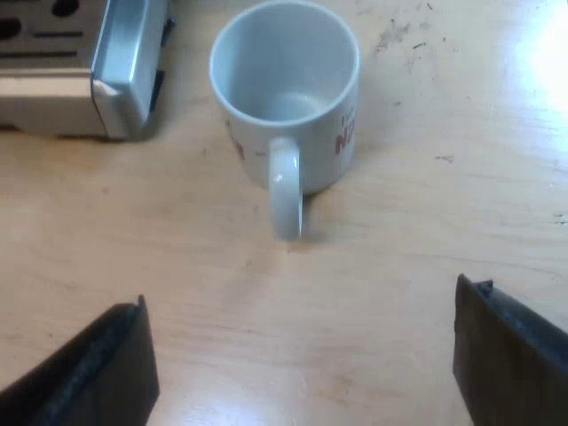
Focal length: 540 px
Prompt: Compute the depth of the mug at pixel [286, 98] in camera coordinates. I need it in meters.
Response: 0.379m.

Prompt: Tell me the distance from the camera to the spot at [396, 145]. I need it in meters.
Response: 0.377m.

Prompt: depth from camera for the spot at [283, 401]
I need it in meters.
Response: 0.318m.

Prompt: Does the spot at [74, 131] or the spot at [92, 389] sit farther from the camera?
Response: The spot at [74, 131].

